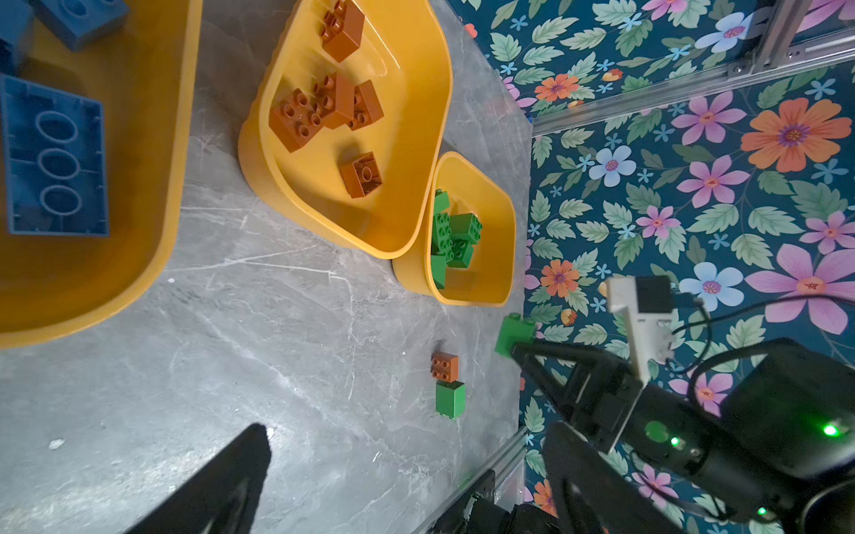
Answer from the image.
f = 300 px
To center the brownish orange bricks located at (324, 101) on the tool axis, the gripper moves 7.0cm left and 9.4cm up.
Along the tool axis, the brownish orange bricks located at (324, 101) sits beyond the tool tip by 22.4cm.
